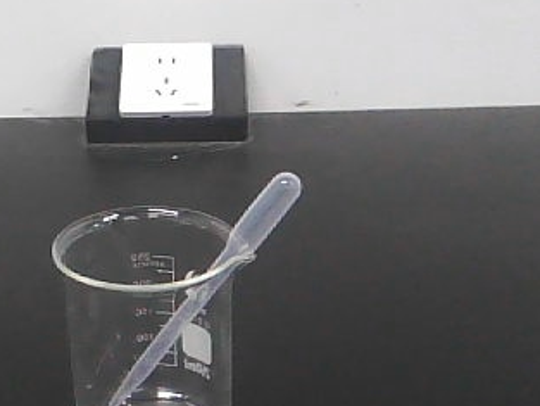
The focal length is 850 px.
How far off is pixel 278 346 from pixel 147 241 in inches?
4.50

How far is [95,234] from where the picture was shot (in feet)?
1.210

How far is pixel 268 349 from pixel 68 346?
0.356 ft

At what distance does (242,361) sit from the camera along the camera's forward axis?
1.441 feet

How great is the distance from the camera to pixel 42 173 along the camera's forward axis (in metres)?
0.701

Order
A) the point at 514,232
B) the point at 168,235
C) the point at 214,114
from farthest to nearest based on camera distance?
the point at 214,114 > the point at 514,232 > the point at 168,235

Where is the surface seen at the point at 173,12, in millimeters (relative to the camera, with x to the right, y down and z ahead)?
(-93, -181, 821)

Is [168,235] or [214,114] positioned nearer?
[168,235]

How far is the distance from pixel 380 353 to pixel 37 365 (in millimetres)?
180

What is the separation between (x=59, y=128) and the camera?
814mm

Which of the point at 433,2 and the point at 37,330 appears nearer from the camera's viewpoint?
the point at 37,330

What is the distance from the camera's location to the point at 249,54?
843 mm

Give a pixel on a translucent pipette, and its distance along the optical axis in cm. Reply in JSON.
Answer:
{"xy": [211, 289], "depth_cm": 32.7}

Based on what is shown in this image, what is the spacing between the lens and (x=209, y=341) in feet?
1.100

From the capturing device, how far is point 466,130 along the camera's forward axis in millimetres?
804

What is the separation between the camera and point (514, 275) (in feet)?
1.763

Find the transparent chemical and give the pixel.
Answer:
(149, 322)

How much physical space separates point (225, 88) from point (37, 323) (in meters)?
0.373

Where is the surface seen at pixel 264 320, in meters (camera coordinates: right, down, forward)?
(-0.003, 0.066, 0.481)

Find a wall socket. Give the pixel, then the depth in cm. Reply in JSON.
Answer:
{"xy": [166, 80], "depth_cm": 78.9}
